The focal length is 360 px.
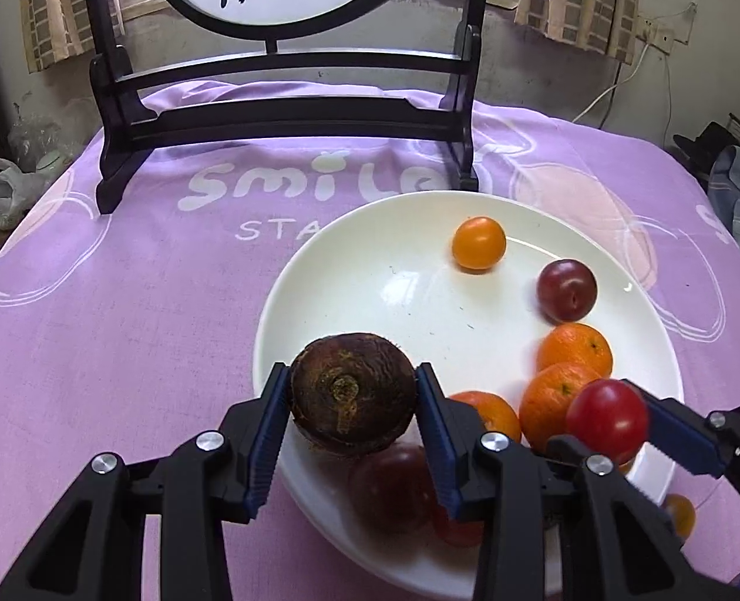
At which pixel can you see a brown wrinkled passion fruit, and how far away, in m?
(353, 392), 0.104 m

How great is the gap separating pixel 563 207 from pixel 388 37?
2.371 feet

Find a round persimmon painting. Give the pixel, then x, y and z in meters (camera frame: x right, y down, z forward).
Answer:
(286,116), at (-0.076, -0.171, 0.298)

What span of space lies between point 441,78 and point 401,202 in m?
0.787

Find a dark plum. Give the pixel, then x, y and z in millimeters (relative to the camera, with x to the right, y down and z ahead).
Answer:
(566, 291), at (119, -5, 196)

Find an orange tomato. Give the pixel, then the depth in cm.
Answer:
(478,244), 22.5 cm

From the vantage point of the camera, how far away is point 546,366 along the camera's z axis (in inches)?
6.91

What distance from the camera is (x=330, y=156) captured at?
32.1 cm

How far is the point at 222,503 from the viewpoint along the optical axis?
0.208 ft

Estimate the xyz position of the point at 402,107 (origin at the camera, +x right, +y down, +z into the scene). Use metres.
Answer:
(0.031, -0.175, 0.295)

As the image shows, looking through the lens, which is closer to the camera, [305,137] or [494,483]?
[494,483]

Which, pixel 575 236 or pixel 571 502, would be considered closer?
pixel 571 502

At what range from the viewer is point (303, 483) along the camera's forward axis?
129mm

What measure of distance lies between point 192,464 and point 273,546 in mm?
105

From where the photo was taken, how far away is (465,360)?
201mm

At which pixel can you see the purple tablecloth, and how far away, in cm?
(92, 321), 19.5 cm

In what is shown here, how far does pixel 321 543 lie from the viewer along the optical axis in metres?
0.140

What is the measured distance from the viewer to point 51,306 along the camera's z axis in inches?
7.72

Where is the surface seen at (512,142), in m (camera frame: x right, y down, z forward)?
(0.163, -0.176, 0.358)

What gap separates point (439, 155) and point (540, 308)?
18.7 cm

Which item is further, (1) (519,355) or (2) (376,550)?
(1) (519,355)

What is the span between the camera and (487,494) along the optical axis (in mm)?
67

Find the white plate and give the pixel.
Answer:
(392,274)
